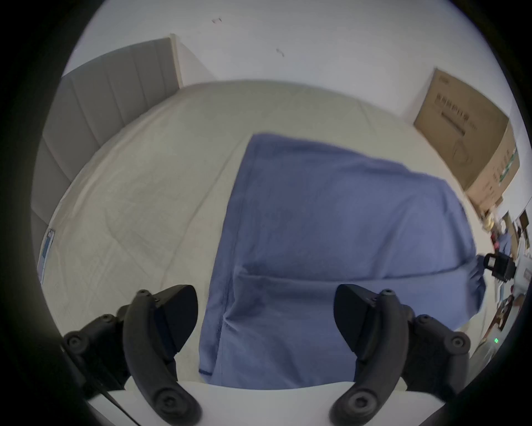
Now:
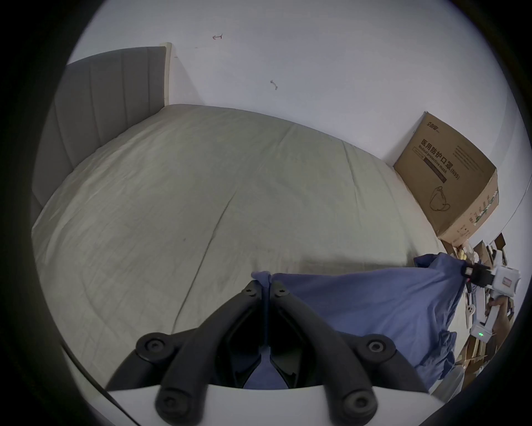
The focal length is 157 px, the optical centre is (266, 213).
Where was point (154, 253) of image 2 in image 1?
[177, 175]
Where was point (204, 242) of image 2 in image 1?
[224, 161]
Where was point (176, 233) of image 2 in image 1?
[198, 159]
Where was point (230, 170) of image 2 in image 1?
[246, 116]
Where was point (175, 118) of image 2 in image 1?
[191, 93]
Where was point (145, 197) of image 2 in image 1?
[170, 143]
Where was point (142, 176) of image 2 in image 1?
[166, 131]
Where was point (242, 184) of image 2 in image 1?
[258, 123]
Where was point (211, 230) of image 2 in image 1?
[230, 153]
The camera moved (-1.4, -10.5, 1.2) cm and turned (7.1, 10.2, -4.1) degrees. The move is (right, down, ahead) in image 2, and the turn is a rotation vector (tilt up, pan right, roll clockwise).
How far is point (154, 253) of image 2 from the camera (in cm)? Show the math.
Same point in image 1: (177, 175)
Lens distortion: too large to triangulate
Depth by eye ~ 18.8 cm
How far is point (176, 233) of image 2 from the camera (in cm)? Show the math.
Same point in image 1: (198, 159)
Lens distortion: too large to triangulate
Depth by eye ~ 21.8 cm
